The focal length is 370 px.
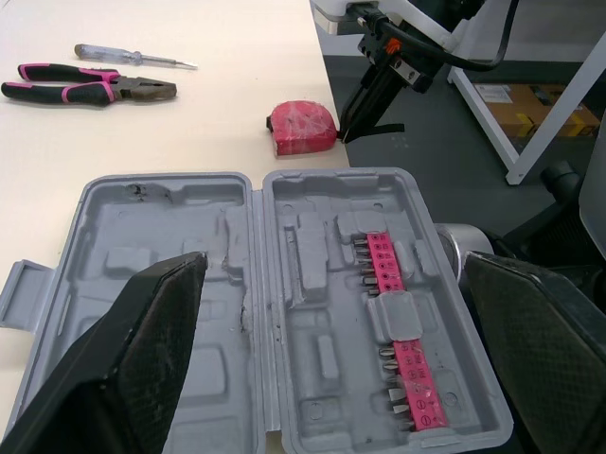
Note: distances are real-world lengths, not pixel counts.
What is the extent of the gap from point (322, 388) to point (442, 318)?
8.7 centimetres

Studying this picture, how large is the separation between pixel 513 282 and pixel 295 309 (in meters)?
0.16

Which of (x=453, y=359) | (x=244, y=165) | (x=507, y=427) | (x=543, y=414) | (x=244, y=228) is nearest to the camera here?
(x=543, y=414)

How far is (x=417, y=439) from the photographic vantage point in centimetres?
17.9

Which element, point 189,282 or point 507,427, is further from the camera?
point 507,427

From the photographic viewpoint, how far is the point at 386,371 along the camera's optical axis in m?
0.21

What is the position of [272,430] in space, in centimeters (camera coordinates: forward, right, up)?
(18.3, -1.5, -10.1)

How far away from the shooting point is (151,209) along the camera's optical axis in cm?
27.1

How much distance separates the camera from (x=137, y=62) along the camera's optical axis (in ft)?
1.31

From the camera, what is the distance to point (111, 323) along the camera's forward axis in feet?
0.20

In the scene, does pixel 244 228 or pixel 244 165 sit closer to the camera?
pixel 244 228

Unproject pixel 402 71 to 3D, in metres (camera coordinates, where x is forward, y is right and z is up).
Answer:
(0.277, 0.075, 0.115)

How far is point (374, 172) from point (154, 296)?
0.24 metres

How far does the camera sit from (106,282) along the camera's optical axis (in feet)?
0.75

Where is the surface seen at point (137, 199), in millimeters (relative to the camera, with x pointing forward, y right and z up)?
(273, -121, 20)

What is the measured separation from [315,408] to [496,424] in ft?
0.30

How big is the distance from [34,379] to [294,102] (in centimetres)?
28.0

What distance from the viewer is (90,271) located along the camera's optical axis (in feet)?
0.76

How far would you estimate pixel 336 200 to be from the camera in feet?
0.95

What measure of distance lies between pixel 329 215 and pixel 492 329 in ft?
0.64

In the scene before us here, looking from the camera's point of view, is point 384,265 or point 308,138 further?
point 308,138

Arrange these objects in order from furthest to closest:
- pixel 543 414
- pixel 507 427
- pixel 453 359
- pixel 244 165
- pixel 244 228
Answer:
pixel 244 165 → pixel 244 228 → pixel 453 359 → pixel 507 427 → pixel 543 414

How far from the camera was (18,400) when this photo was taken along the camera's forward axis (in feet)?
0.57
